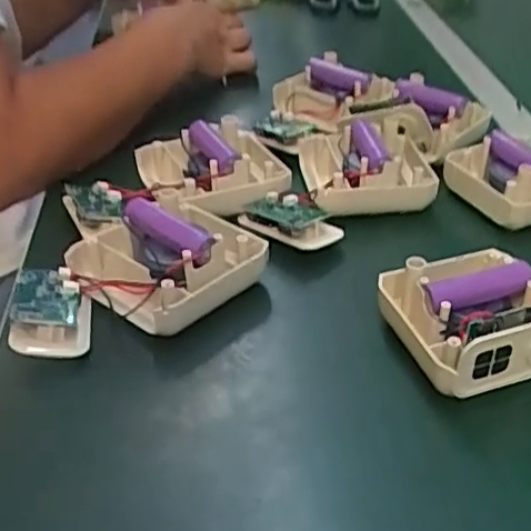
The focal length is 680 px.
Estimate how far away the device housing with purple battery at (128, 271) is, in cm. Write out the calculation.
Endpoints: (64, 261), (267, 242)
Actual size ≈ 12.6 cm
Apparent size = √((267 − 64)² + (261 − 242)²) = 204 px
Distance from the camera = focal length × actual size ÷ apparent size = 680 × 12.6 ÷ 204 = 42.0 cm
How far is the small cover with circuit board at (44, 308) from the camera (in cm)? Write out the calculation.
Endpoints: (49, 269), (49, 358)
Actual size ≈ 5.0 cm
Apparent size = 358 − 269 = 89 px
Distance from the camera = focal length × actual size ÷ apparent size = 680 × 5.0 ÷ 89 = 38.2 cm
